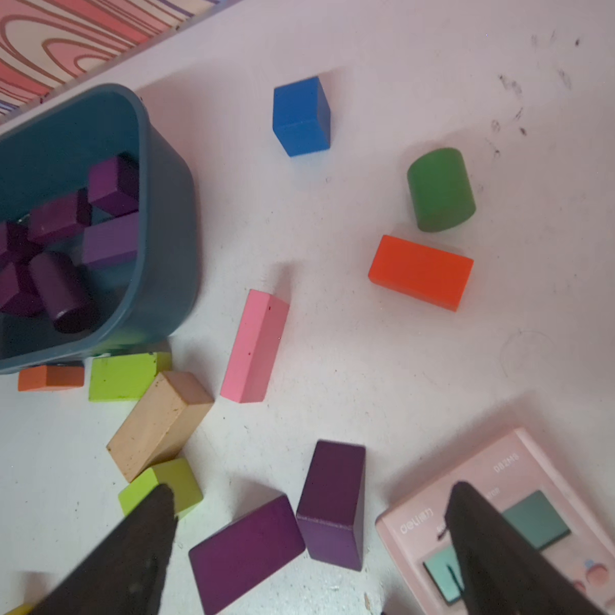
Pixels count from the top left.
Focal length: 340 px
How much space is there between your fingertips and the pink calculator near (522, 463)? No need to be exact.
0.11 m.
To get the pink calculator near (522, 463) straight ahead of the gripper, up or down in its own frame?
Down.
